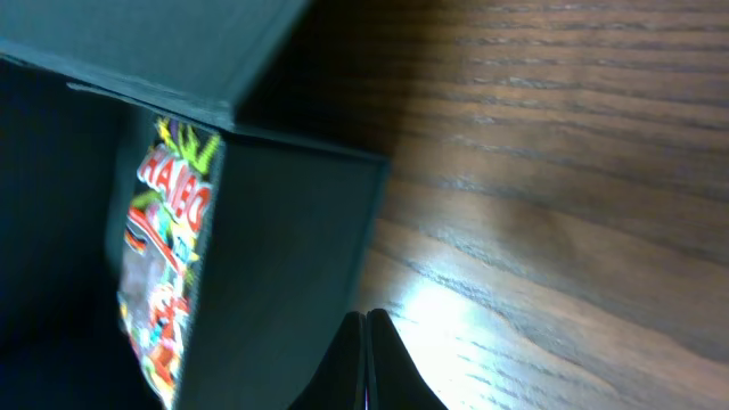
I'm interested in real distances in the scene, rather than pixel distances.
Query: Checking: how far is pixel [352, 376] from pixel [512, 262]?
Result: Approximately 82 millimeters
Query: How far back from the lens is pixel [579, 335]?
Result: Approximately 117 millimeters
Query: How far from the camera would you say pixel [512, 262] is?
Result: Approximately 126 millimeters
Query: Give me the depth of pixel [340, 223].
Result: Approximately 135 millimeters
